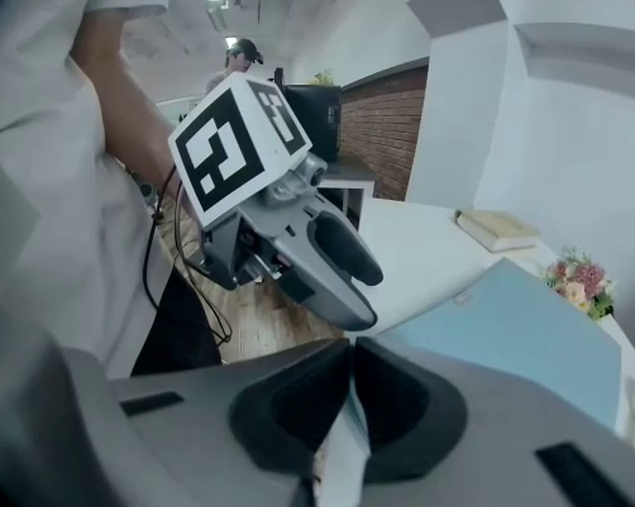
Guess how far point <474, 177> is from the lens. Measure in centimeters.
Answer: The depth is 52.8cm.
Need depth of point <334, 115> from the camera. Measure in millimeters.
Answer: 1044mm, roughly.
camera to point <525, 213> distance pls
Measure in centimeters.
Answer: That's 47.6cm.
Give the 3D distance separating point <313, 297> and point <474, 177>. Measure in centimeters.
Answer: About 77.6cm apart.
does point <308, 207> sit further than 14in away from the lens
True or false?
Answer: false
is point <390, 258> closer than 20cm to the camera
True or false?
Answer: false
